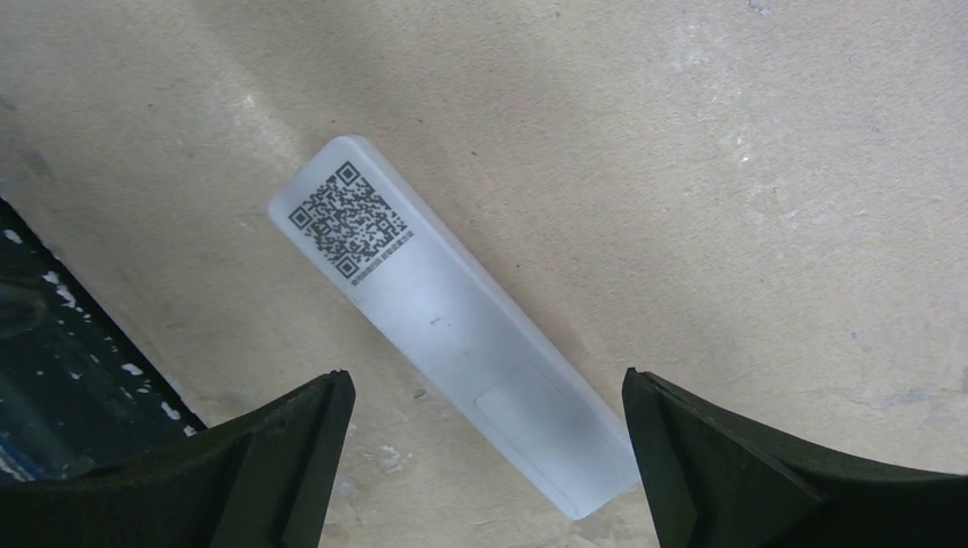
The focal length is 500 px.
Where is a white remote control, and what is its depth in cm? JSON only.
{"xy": [351, 214], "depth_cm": 14.4}
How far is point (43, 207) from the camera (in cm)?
16.5
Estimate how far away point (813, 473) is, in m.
0.063
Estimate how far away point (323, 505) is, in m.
0.123
